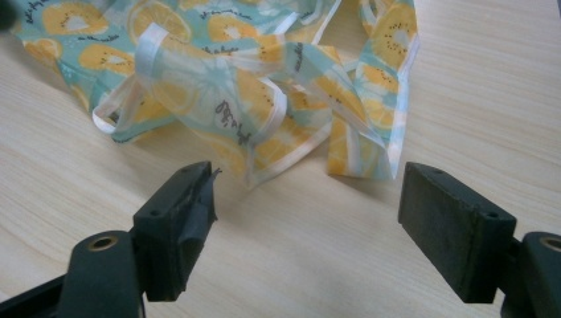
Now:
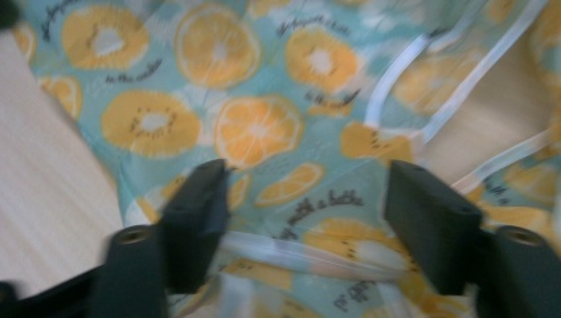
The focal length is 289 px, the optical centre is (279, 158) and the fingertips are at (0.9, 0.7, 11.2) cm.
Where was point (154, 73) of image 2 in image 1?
[113, 40]
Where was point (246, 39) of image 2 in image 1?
[180, 21]
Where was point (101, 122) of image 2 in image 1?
[78, 59]
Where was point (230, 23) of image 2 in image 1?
[168, 11]
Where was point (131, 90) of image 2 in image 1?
[98, 44]
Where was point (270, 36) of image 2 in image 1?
[197, 20]
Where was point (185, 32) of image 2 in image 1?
[135, 17]
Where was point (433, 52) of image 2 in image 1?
[306, 24]
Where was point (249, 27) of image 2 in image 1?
[181, 15]
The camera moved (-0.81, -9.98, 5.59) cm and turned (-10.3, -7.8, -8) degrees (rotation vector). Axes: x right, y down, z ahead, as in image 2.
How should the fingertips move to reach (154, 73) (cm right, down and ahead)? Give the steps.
In image 1: (113, 40)
Lens distortion: small
With the camera's turn undone = (113, 40) rotated by (10.3, 7.8, 8) degrees = (170, -37)
Shift in y = -37 - 73 = -110 px
Pixels from centre = -37 - 158 = -195 px
Depth = (focal length * move down - pixels from centre * move ahead) / shift = (289 * (-9.98) - (-195) * 5.59) / (-110) = (-2884.22 - (-1090.05)) / (-110) = -1794.17 / (-110) = 16.3 cm
Right of the camera = (x - centre x) * depth / focal length = (154 - 279) * 16.3 / 289 = -7.1 cm
Down from the camera = (y - centre y) * depth / focal length = (73 - 158) * 16.3 / 289 = -4.8 cm
Offset = (right, down, depth) - fingertips = (-7.1, -4.8, 16.3) - (0.9, 0.7, 11.2) = (-8.0, -5.5, 5.1) cm
Between the fingers? no
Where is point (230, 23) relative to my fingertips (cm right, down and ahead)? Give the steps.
In image 1: (168, 11)
Lens distortion: small
With the camera's turn undone = (168, 11) rotated by (10.3, 7.8, 8) degrees = (227, -67)
Shift in y = -67 - 23 = -90 px
Pixels from centre = -67 - 158 = -225 px
Depth = (focal length * move down - pixels from centre * move ahead) / shift = (289 * (-9.98) - (-225) * 5.59) / (-90) = (-2884.22 - (-1257.75)) / (-90) = -1626.47 / (-90) = 18.1 cm
Right of the camera = (x - centre x) * depth / focal length = (230 - 279) * 18.1 / 289 = -3.1 cm
Down from the camera = (y - centre y) * depth / focal length = (23 - 158) * 18.1 / 289 = -8.5 cm
Offset = (right, down, depth) - fingertips = (-3.1, -8.5, 18.1) - (0.9, 0.7, 11.2) = (-4.0, -9.2, 6.9) cm
Between the fingers? no
